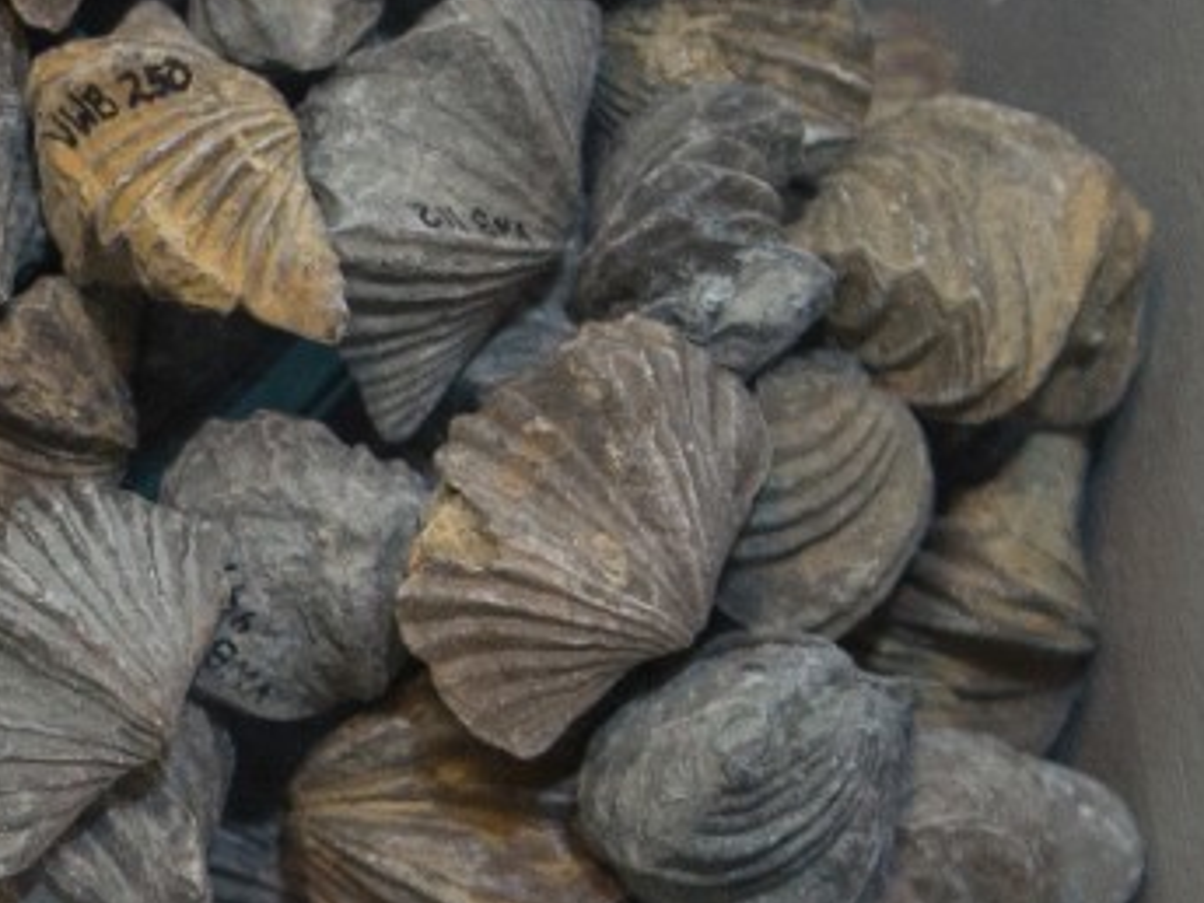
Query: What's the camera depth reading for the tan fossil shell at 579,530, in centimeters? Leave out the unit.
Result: 42
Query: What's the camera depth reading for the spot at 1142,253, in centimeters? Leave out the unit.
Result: 44
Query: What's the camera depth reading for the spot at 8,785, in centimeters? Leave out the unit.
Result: 42
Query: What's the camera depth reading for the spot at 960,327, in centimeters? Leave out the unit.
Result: 43
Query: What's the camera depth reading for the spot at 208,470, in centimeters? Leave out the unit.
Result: 43
